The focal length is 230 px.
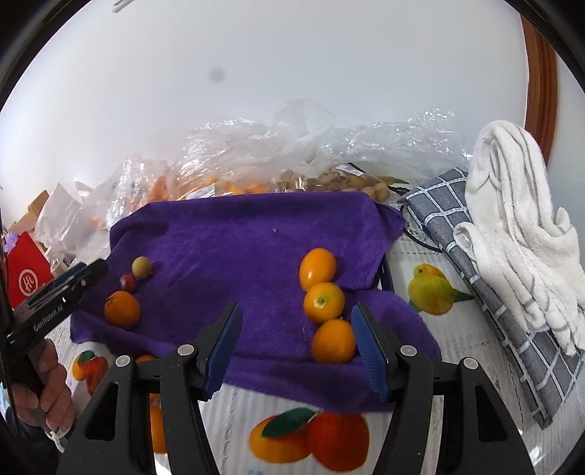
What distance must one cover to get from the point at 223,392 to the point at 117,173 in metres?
0.416

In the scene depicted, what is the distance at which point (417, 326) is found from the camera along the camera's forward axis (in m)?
0.126

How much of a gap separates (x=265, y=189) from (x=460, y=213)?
10.14 inches

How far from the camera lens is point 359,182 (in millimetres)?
289

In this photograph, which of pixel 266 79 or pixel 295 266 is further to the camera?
pixel 266 79

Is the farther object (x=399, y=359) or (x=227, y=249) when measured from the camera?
(x=227, y=249)

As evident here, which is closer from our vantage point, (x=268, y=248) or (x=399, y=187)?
(x=268, y=248)

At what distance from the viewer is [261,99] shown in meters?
0.301

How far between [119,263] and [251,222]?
0.190 m

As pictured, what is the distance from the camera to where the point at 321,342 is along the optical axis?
0.466ft

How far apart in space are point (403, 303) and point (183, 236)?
10.87 inches

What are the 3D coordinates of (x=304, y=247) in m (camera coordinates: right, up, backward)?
(0.008, 0.001, -0.244)

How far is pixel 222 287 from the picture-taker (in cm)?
21.4

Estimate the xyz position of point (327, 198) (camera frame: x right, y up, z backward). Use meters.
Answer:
(0.036, 0.060, -0.263)

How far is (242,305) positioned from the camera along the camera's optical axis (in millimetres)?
197

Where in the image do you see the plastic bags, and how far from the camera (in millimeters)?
(256,164), 302 millimeters

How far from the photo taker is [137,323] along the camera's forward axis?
18.1 cm

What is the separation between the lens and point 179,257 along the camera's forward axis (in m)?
0.252
